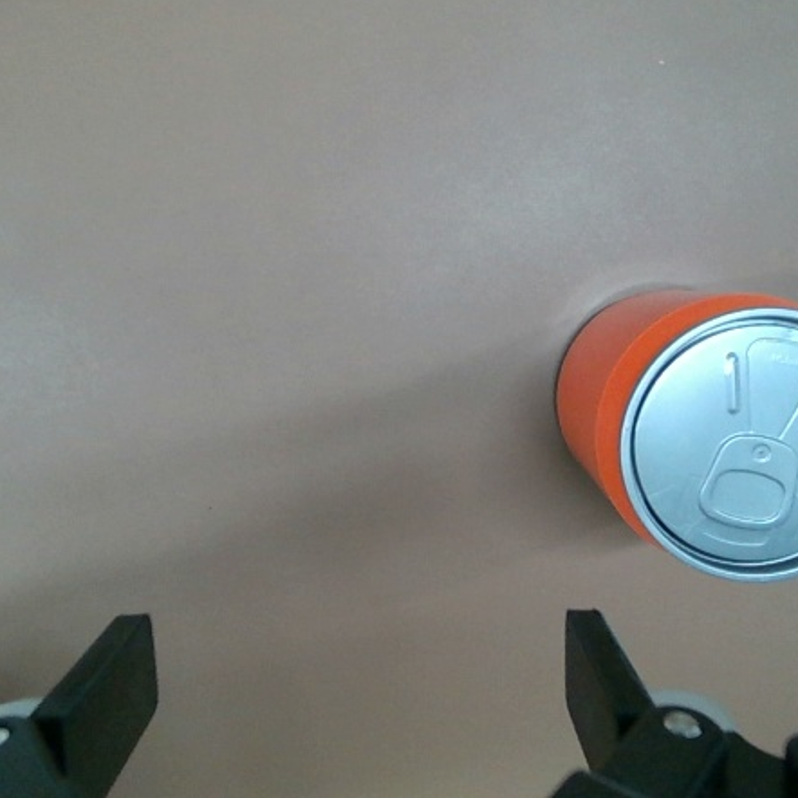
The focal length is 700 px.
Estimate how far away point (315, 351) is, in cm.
63.1
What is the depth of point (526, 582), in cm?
64.8
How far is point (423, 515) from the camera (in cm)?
64.5
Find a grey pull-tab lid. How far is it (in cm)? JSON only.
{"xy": [760, 455], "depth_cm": 41.5}
